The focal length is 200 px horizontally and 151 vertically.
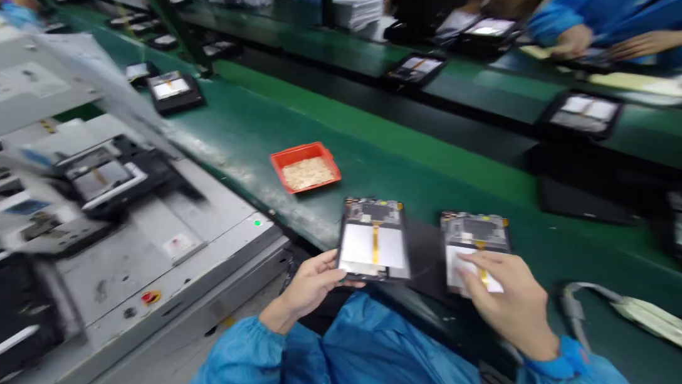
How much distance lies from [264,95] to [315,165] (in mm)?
457

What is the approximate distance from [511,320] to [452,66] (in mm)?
1041

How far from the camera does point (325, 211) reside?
0.452 meters

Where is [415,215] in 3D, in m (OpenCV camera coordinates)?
(0.153, 0.065, 0.421)

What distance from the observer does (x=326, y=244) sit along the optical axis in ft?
1.279

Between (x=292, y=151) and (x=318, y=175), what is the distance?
9.5 cm

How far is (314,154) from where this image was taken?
0.487m

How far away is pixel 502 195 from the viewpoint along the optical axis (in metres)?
0.442

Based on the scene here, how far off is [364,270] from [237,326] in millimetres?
215

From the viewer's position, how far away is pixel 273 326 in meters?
0.257

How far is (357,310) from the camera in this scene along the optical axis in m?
0.462

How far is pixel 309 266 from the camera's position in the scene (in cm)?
30.3

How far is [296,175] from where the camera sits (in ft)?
1.596

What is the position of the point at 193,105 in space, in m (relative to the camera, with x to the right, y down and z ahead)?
(-0.496, -0.386, 0.646)

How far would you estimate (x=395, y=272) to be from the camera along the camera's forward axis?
31.3 centimetres

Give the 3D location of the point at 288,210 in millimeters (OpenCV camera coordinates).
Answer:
(-123, 58, 455)

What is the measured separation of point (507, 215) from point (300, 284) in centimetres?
43.1
